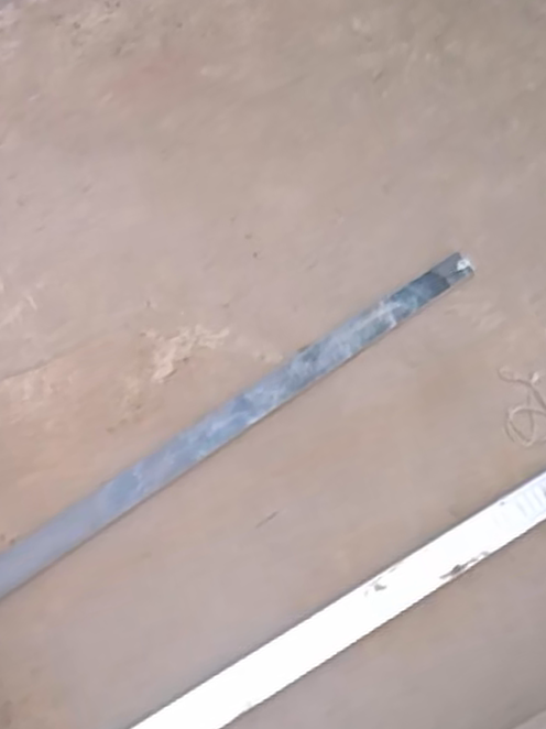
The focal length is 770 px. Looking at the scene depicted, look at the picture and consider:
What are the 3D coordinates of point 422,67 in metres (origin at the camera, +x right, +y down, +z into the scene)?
(0.171, -0.339, 0.865)

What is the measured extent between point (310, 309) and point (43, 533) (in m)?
0.300

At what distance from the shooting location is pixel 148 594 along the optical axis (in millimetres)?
598

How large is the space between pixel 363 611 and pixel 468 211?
39.2 centimetres

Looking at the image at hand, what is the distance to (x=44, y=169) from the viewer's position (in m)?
0.737

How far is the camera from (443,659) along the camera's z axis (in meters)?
0.616

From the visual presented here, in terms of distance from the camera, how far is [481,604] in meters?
0.634

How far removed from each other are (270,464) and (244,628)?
0.405 feet

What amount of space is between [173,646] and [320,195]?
1.396 feet

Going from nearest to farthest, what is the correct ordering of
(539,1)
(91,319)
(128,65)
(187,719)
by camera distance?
(187,719) < (91,319) < (128,65) < (539,1)

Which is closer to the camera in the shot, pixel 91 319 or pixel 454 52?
pixel 91 319

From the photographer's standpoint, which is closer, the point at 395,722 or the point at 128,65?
the point at 395,722

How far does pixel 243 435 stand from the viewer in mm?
655

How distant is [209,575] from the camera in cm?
60.8

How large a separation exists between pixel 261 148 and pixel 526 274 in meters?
0.284

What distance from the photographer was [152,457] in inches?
25.07

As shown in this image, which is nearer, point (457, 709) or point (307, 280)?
point (457, 709)

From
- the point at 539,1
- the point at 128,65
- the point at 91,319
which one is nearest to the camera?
the point at 91,319

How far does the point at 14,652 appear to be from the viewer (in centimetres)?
57.6

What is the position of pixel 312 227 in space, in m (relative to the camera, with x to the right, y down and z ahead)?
(0.038, -0.135, 0.750)

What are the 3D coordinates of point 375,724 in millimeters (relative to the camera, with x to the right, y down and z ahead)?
(66, 240, 592)

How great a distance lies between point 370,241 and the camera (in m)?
0.749

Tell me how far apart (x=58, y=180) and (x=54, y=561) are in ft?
1.174
